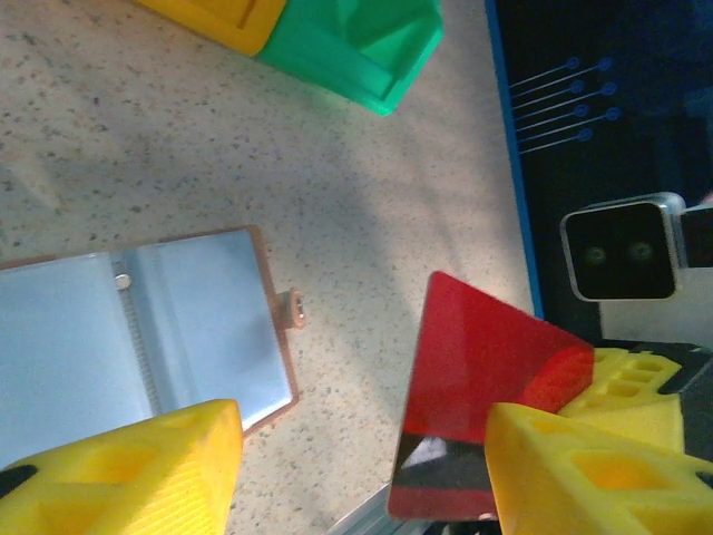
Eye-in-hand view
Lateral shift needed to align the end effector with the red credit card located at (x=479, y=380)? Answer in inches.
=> Probably 1.2 in right.
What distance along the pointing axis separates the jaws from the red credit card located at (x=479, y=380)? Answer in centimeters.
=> About 1.8 cm along the axis.
